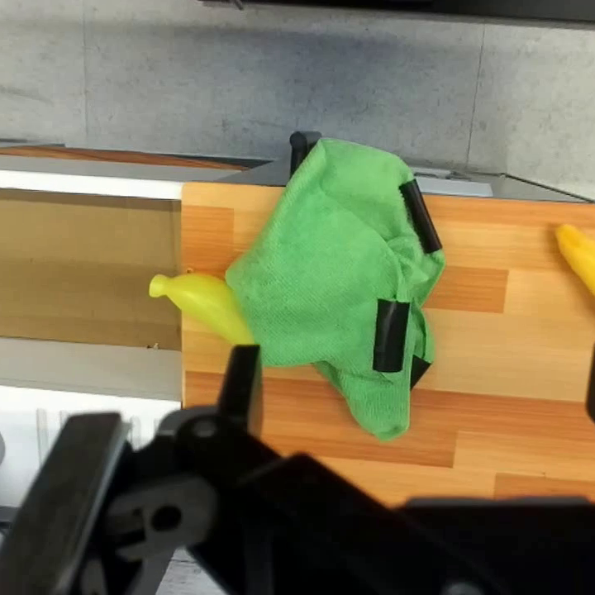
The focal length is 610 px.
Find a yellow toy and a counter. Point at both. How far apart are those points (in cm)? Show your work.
Yellow toy: at (204, 299), depth ≈ 41.0 cm
Counter: at (525, 421), depth ≈ 42.6 cm
Offset in the image plane ≈ 23.9 cm
Depth offset = 42.6 - 41.0 = 1.6 cm
Straight-line distance = √(offset in the image plane² + depth offset²) = √(23.9² + 1.6²) = 24.0 cm
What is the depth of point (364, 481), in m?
0.453
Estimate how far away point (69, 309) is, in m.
0.552
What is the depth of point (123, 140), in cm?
99.4
